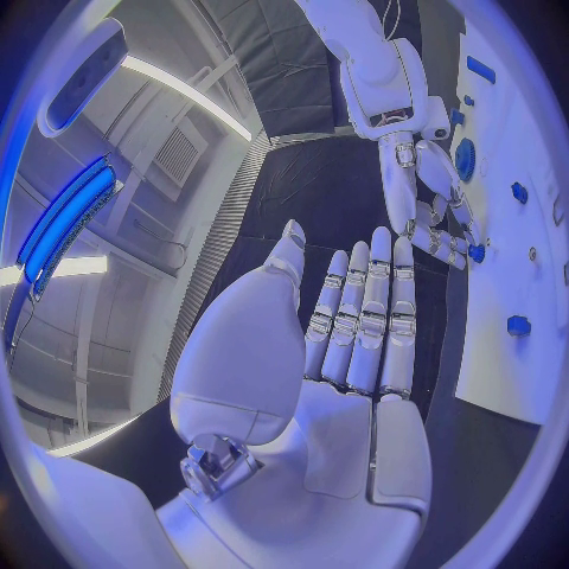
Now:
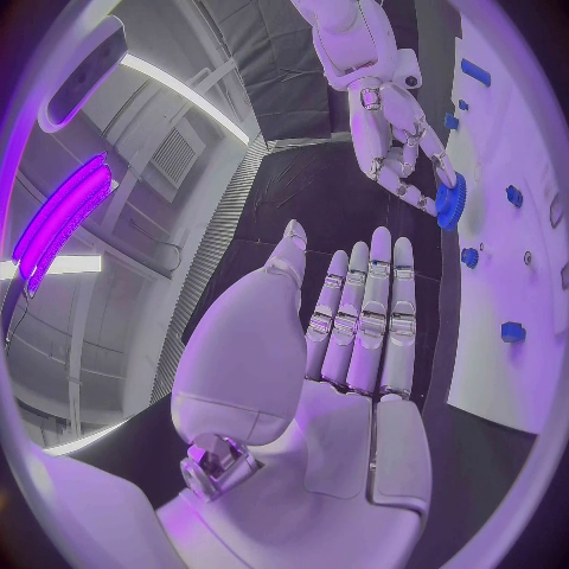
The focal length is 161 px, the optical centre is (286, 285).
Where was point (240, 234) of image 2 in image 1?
[244, 231]
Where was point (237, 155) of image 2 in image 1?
[240, 152]
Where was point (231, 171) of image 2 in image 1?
[235, 168]
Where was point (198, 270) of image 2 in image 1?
[203, 268]
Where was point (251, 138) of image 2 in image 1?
[254, 134]
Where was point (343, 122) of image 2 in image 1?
[346, 117]
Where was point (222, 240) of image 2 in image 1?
[227, 237]
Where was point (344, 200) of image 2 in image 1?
[349, 195]
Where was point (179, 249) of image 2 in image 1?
[184, 247]
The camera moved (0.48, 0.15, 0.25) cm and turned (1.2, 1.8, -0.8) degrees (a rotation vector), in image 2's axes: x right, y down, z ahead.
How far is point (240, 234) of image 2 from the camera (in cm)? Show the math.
Match in image 1: (244, 231)
Lens distortion: too large to triangulate
Depth ≈ 116.1 cm
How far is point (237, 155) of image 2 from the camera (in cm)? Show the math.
Match in image 1: (240, 152)
Lens distortion: too large to triangulate
Depth ≈ 181.2 cm
